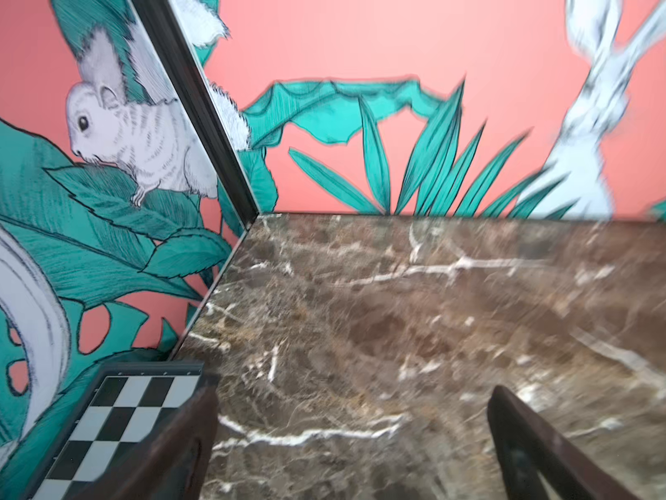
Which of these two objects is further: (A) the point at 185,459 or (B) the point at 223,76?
(B) the point at 223,76

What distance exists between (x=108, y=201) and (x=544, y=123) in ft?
1.789

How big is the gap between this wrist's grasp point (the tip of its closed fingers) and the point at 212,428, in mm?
45

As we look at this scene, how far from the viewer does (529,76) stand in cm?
32.3

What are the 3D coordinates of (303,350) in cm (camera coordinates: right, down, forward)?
(-3.4, 11.1, 34.1)

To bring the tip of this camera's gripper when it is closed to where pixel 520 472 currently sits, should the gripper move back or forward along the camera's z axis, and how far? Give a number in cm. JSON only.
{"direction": "back", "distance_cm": 1.7}

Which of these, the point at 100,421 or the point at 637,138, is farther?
the point at 637,138

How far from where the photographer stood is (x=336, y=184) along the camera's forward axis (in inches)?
19.14

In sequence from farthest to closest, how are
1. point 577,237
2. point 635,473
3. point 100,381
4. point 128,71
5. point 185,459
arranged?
point 577,237
point 128,71
point 100,381
point 635,473
point 185,459

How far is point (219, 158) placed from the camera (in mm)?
479

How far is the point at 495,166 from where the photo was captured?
1.320 ft

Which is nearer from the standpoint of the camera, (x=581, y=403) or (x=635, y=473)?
(x=635, y=473)

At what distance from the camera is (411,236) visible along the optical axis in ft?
1.412

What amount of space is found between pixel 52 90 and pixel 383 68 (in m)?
0.350

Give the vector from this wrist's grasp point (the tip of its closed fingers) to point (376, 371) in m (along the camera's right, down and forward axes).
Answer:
(0.044, 0.076, 0.213)

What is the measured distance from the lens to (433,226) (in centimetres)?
43.4

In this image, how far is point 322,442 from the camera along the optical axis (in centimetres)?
27.5

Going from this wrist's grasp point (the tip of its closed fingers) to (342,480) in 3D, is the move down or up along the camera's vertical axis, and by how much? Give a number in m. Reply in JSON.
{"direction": "down", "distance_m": 0.142}

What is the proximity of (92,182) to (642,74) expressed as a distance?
62.6 cm

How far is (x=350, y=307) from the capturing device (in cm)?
36.7

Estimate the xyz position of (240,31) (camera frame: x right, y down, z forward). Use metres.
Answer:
(-0.120, -0.268, 0.368)

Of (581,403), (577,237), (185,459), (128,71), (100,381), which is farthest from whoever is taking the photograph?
(577,237)

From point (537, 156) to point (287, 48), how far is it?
1.226ft

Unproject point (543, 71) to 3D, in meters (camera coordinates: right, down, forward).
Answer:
(0.254, -0.201, 0.316)

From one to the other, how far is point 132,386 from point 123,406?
0.060ft

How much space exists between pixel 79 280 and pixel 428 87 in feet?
1.489

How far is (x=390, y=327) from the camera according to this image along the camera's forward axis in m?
0.338
